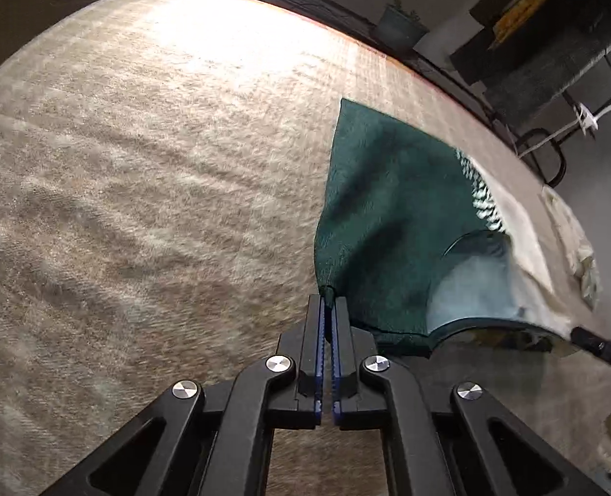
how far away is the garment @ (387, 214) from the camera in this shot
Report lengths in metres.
0.171
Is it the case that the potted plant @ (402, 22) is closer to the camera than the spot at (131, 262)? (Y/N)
N
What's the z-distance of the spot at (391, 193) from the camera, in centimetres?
18.3
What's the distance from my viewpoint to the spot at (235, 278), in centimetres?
14.3
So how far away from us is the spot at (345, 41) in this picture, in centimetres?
34.7
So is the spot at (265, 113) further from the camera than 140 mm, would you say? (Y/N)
Y
